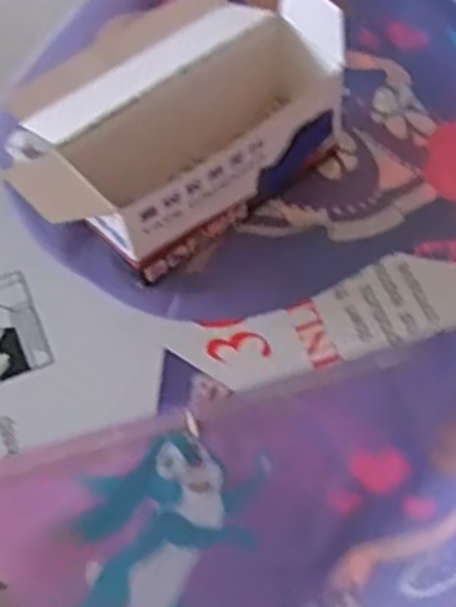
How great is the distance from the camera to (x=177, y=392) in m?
0.646

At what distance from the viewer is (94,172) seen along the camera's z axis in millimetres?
677

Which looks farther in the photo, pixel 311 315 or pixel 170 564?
pixel 311 315

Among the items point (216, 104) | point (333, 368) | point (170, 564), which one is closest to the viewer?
point (170, 564)

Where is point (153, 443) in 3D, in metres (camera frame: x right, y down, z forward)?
(-0.053, 0.103, 0.628)

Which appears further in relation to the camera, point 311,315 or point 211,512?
point 311,315

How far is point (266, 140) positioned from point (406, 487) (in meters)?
0.280

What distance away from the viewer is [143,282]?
0.690 m

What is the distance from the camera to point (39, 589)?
0.584m

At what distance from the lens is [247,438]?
62.3 centimetres

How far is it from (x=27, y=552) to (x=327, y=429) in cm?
22.5

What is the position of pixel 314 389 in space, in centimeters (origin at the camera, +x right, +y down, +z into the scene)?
(6.5, 6.5, 63.4)

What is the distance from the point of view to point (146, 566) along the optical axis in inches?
22.95

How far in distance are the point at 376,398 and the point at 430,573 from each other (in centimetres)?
14.0

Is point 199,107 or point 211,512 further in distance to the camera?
point 199,107

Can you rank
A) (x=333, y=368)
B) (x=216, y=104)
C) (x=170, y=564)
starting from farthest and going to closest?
1. (x=216, y=104)
2. (x=333, y=368)
3. (x=170, y=564)

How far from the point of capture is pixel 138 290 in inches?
27.36

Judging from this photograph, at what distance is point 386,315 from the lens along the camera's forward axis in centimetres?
66.0

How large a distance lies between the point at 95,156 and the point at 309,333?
210 mm

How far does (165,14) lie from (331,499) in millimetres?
427

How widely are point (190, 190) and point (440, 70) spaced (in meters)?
0.312

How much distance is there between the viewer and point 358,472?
0.595 meters

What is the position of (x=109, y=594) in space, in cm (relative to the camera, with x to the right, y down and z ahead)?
(-7.9, 19.7, 57.6)
